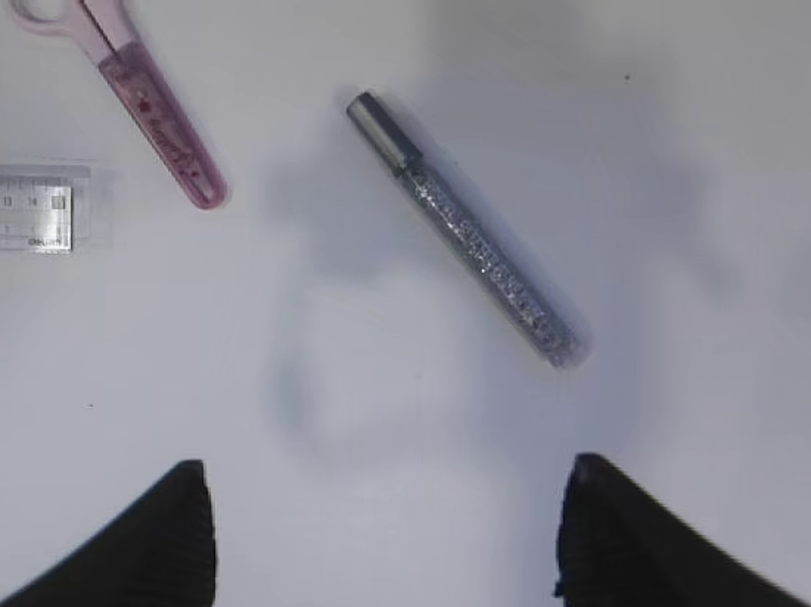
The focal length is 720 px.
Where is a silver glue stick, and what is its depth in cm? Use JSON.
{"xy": [469, 233], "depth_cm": 27.2}
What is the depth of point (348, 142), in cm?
28.6
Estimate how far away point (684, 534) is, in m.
0.092
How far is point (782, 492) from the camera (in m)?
0.283
